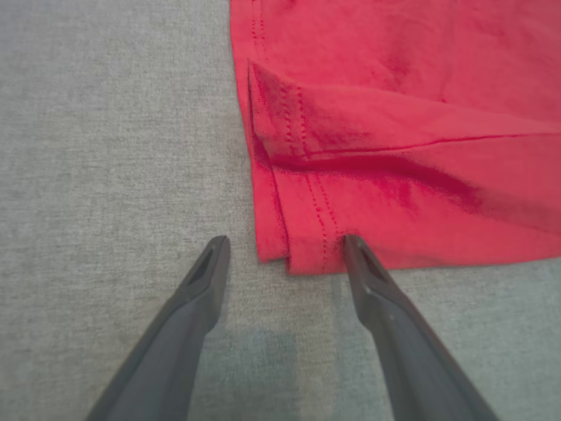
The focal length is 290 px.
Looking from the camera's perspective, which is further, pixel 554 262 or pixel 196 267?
pixel 554 262

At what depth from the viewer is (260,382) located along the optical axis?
0.10m

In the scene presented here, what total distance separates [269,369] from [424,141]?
0.10 m

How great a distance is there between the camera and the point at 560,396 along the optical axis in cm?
11.2

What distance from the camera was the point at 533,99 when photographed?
15.8 cm

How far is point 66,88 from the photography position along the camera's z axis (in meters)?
0.13

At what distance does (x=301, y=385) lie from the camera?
97 mm

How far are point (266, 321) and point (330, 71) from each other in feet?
0.40

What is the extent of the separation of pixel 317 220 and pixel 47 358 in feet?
0.32

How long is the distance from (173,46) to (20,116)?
74mm

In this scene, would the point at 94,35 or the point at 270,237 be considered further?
the point at 94,35

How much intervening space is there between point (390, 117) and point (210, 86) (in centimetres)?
8.5

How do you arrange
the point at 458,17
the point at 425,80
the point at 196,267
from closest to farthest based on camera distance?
the point at 196,267 < the point at 425,80 < the point at 458,17

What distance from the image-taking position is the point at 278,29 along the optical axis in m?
0.15

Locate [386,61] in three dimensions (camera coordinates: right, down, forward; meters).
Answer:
(0.056, -0.078, 0.147)

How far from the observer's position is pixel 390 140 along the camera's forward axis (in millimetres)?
100

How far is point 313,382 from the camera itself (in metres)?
0.10

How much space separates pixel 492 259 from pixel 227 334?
0.11m

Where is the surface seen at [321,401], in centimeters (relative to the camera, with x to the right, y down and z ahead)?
(1.4, 6.4, 9.7)

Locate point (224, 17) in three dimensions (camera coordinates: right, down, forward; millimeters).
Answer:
(-31, -107, 158)

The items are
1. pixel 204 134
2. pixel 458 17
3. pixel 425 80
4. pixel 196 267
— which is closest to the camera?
pixel 196 267

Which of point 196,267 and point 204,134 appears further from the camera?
point 204,134

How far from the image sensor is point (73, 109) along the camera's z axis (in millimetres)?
123
